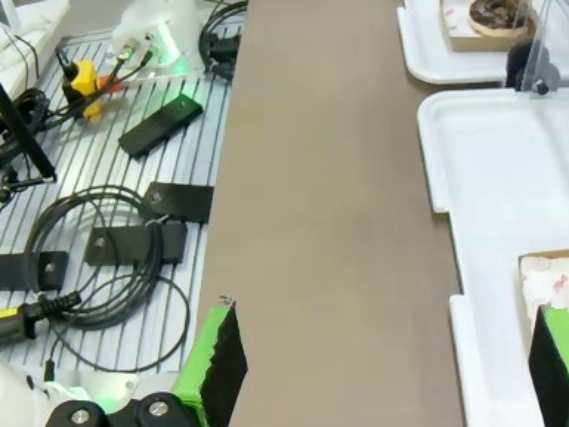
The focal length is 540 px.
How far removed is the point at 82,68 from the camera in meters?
0.93

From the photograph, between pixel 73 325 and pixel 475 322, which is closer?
pixel 475 322

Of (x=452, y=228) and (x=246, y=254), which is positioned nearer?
(x=452, y=228)

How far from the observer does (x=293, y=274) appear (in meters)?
0.53

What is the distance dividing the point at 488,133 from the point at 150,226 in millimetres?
476

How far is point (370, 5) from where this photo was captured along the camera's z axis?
81.0cm

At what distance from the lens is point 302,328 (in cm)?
49.3

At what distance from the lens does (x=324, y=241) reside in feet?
1.80

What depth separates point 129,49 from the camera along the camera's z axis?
98.8 cm

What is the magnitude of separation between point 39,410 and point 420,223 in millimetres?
423

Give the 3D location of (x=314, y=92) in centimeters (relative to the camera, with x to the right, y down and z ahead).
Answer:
(3.7, -15.9, 69.5)

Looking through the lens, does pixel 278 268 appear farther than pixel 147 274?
No

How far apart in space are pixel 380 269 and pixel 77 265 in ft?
1.55

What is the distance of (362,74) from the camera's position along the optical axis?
0.70m

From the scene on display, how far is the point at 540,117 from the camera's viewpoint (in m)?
0.60

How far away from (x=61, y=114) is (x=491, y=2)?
0.78 metres

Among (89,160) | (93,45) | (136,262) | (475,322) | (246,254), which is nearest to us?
(475,322)

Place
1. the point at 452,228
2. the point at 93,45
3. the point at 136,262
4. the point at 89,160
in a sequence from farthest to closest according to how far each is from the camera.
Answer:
the point at 93,45
the point at 89,160
the point at 136,262
the point at 452,228

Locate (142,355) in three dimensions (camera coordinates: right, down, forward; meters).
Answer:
(-0.185, 0.183, 0.664)

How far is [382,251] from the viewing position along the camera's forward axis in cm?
53.0

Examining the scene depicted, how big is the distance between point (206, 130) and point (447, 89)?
0.42 meters

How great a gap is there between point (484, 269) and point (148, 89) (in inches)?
29.09

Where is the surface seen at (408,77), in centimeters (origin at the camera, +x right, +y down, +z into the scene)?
(16.4, -18.1, 68.6)
